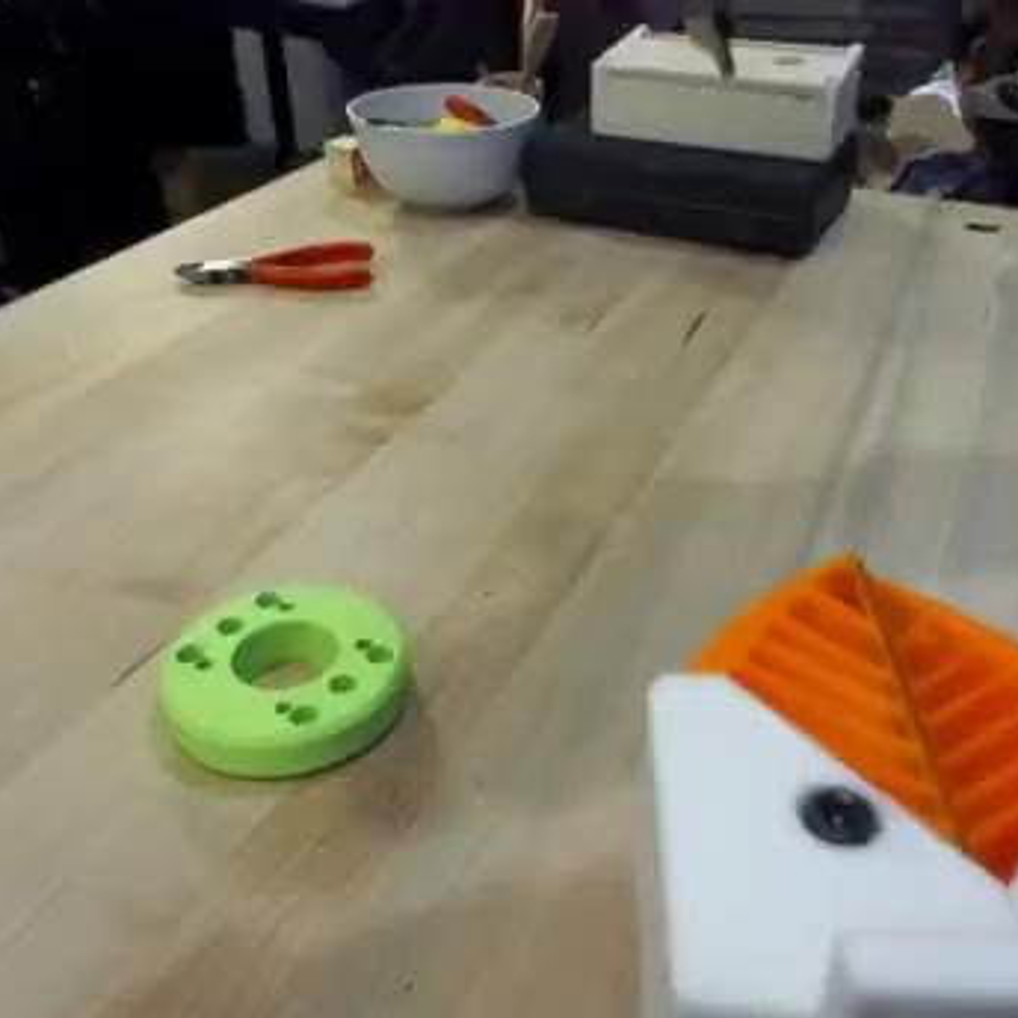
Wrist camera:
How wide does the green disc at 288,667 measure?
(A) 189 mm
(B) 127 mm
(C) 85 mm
(C) 85 mm
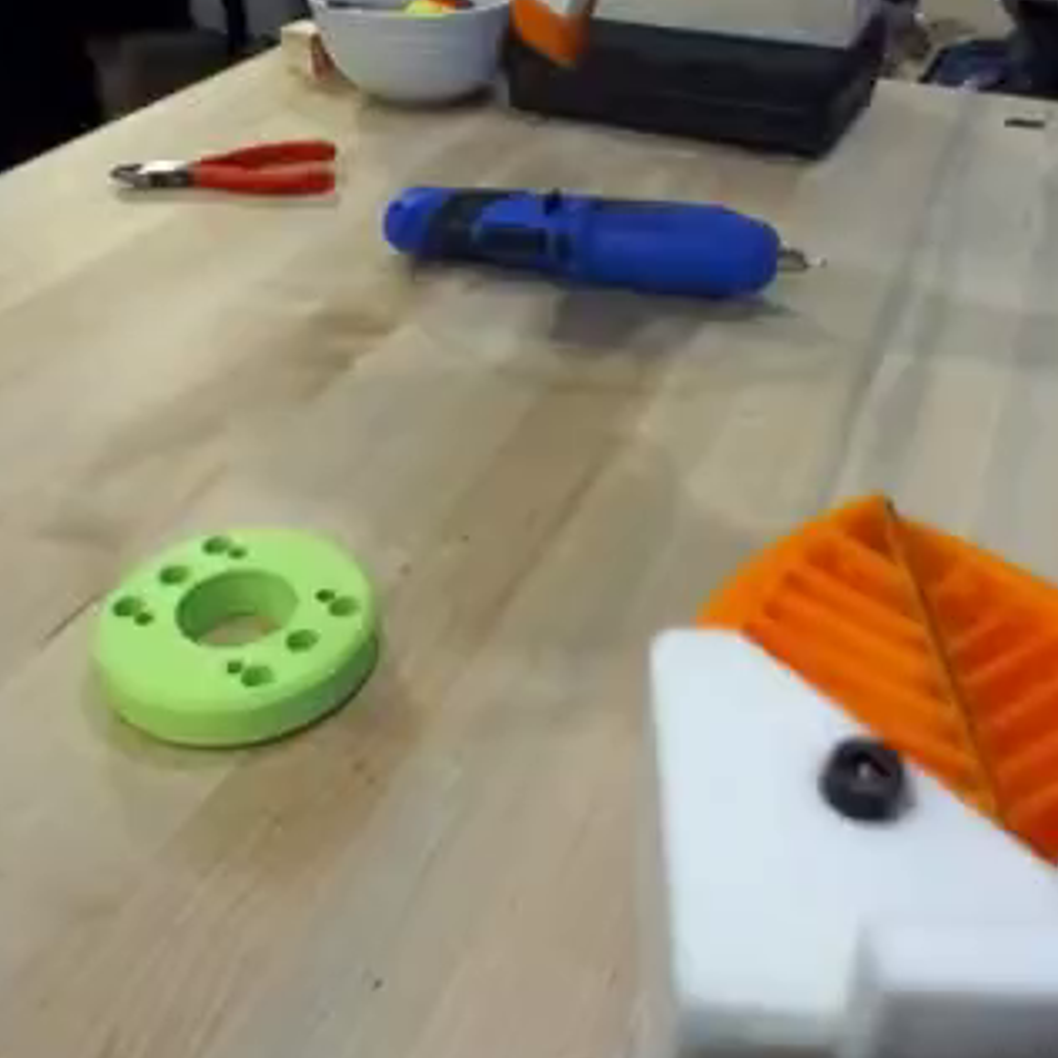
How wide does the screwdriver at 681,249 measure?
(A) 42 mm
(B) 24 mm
(A) 42 mm
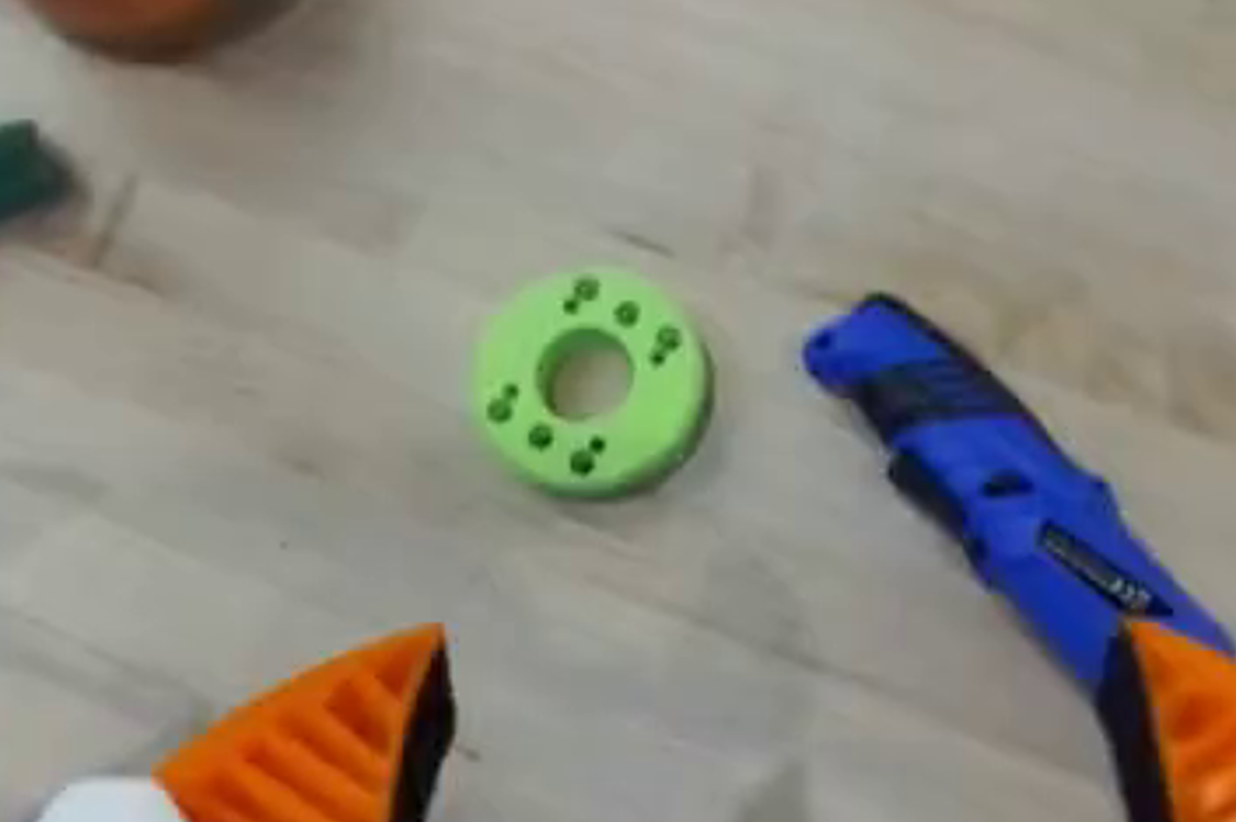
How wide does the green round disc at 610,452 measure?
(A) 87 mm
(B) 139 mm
(A) 87 mm
